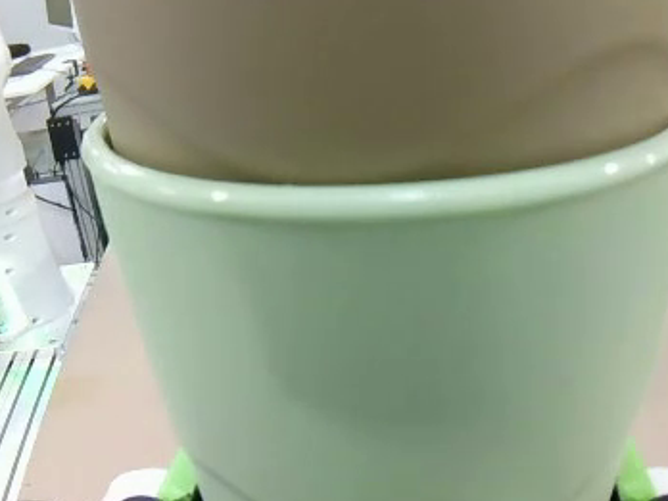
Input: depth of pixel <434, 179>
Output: It's about 61 millimetres away.
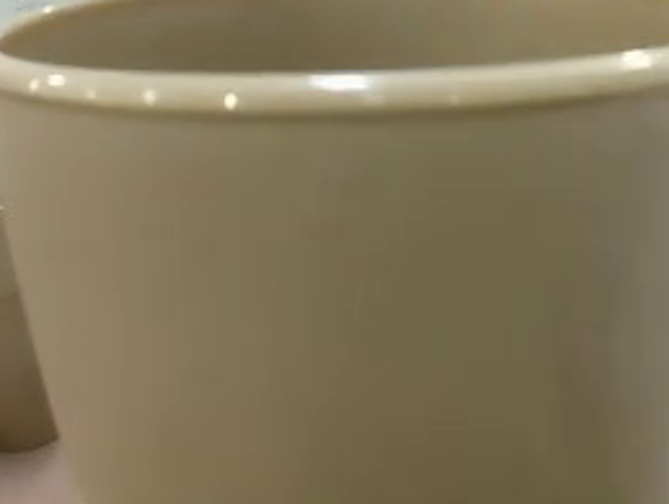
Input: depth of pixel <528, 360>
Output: It's about 66 millimetres away.
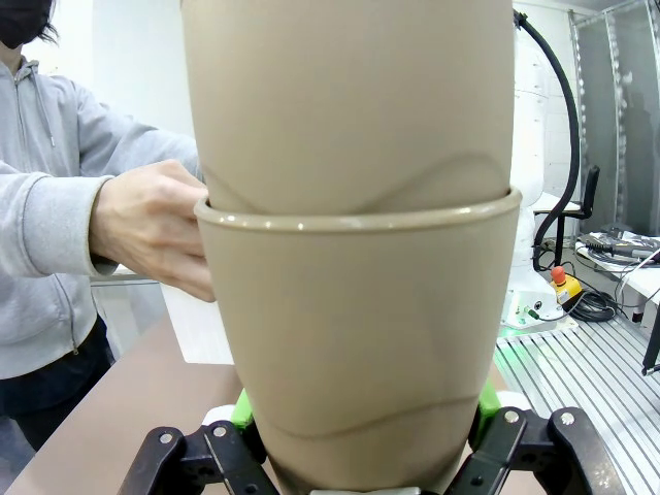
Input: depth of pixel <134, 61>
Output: It's about 1967 millimetres away.
